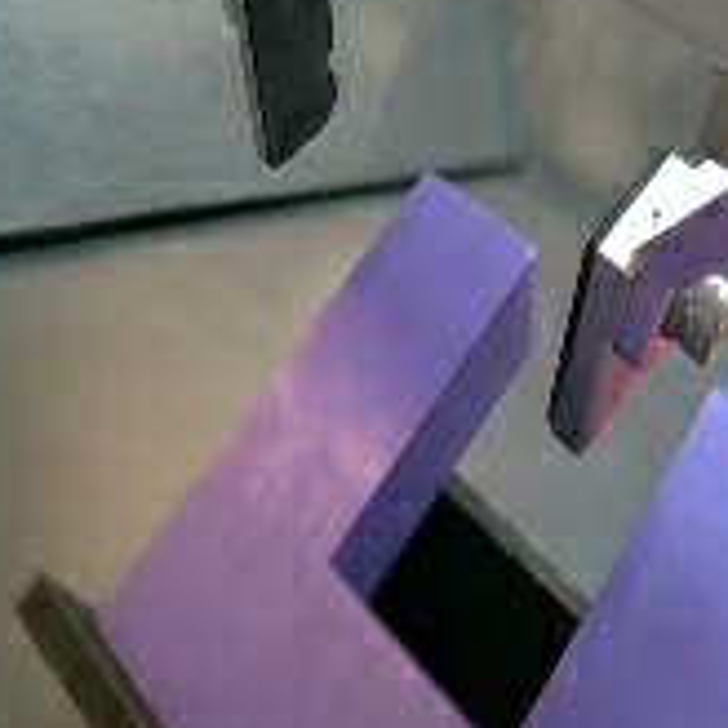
Q: I'm checking: pixel 295,446 further than 9 cm from the camera? (yes/no)
A: yes
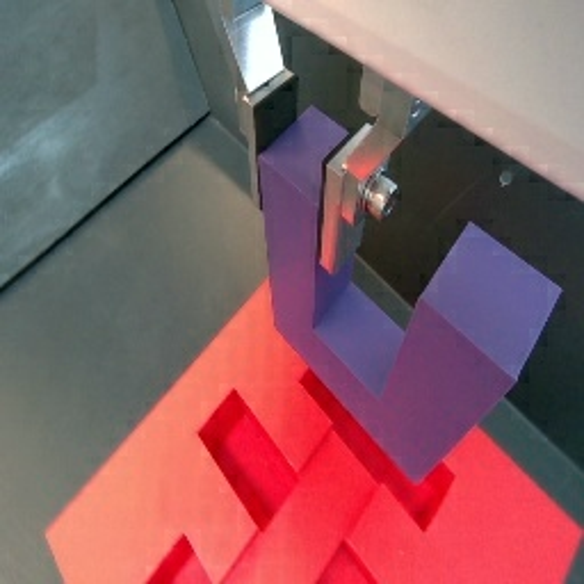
Q: I'm checking: pixel 144,496 further than 50 cm from the camera? (yes/no)
A: no
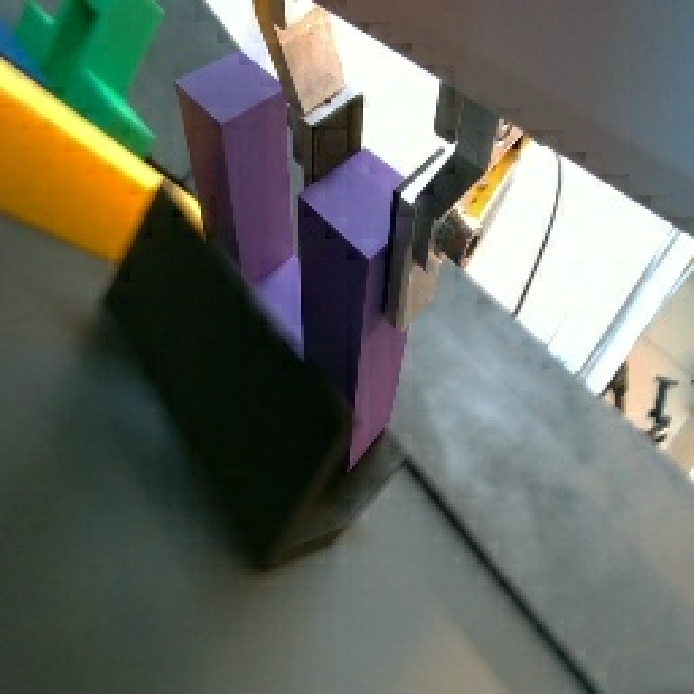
Q: I'm checking: pixel 123,204 further than 10 cm from the camera? (yes/no)
A: yes
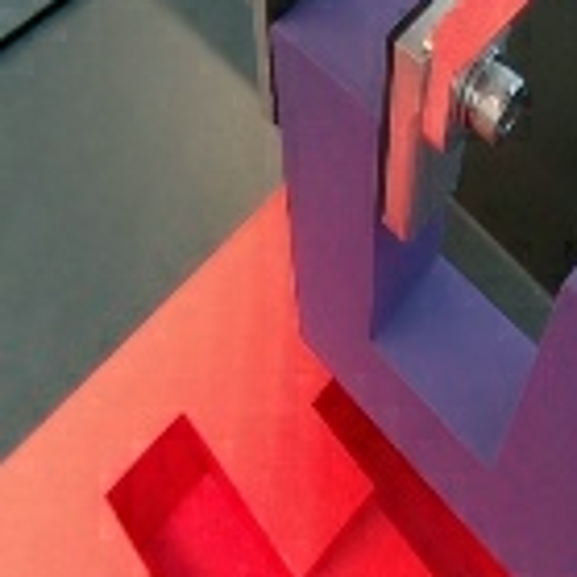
Q: I'm checking: pixel 305,230 further than 10 cm from the camera? (yes/no)
A: yes
